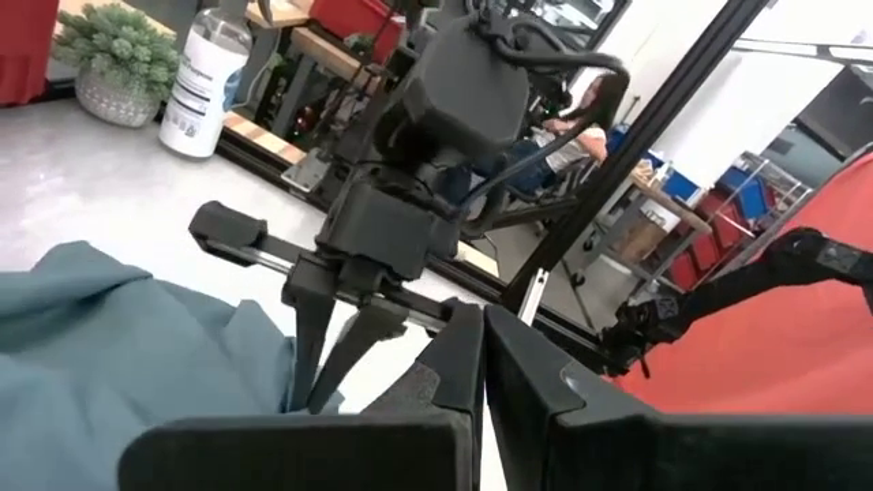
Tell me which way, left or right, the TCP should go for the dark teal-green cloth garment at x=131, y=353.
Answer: That's left.
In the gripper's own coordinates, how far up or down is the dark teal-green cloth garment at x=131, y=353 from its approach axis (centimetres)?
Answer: Go 13.6 centimetres down.
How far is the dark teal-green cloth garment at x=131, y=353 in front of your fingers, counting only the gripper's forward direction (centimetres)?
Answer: Still 19.4 centimetres.
